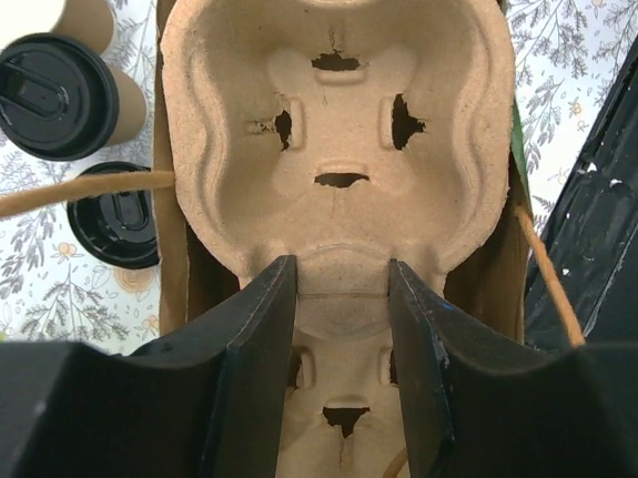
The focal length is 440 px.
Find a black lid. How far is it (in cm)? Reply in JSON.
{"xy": [58, 87], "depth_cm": 29.5}
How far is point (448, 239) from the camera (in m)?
0.142
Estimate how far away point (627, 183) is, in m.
0.395
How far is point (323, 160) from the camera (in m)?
0.174
